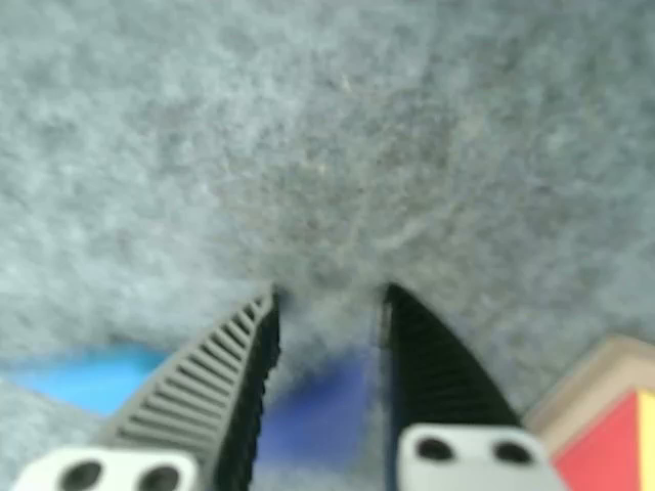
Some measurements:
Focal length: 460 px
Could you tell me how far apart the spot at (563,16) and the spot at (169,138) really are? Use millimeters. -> The actual distance between the spot at (563,16) and the spot at (169,138) is close to 70 millimeters.
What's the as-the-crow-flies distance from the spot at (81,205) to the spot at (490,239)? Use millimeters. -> distance from the spot at (81,205) to the spot at (490,239) is roughly 85 millimeters
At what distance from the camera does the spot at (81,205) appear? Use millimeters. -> The spot at (81,205) sits 95 millimeters from the camera.
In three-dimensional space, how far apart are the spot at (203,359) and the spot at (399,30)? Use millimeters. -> A straight line from the spot at (203,359) to the spot at (399,30) would be 71 millimeters long.
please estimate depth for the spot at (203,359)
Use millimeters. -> The scene depth at the spot at (203,359) is 94 millimeters.
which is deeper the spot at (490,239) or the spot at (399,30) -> Of the spot at (490,239) and the spot at (399,30), the one with the larger depth is the spot at (490,239).
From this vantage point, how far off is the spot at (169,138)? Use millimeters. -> Relative to the camera, the spot at (169,138) sits at a depth of 87 millimeters.
